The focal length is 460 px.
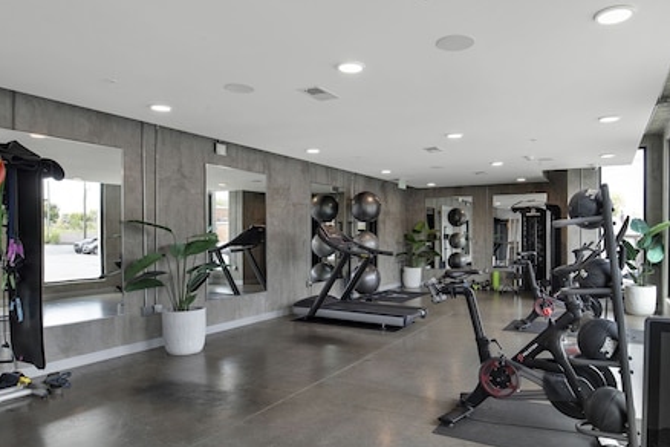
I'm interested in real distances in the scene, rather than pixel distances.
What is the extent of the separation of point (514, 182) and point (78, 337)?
1053 centimetres

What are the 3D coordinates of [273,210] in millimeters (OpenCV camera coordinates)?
(-1071, -223, 8355)

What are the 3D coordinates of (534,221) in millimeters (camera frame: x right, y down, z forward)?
(5207, -56, 11732)

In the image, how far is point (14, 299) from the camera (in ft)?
14.6

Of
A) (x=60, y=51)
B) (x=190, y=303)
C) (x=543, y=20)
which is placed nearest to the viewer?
(x=543, y=20)

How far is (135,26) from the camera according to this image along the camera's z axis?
334 cm

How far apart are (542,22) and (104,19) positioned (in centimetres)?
293

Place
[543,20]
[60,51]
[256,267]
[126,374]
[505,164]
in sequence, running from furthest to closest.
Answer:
[505,164], [256,267], [126,374], [60,51], [543,20]

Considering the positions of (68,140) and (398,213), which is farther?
(398,213)

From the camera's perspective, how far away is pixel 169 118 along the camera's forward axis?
5.89 m

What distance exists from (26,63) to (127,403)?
9.80 ft

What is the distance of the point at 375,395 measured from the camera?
13.7ft

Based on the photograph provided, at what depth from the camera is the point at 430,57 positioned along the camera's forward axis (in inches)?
148

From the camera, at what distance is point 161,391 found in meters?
4.45

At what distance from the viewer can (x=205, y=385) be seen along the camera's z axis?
460cm

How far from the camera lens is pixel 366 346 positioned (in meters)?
6.08

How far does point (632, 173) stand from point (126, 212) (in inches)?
378

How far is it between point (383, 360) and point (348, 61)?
131 inches

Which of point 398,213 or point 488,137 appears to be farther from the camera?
point 398,213

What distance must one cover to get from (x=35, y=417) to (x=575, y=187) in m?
10.8

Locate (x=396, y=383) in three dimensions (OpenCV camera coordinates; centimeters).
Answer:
(63, 159, 452)

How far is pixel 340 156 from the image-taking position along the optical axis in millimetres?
8610

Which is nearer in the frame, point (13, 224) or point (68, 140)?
point (13, 224)
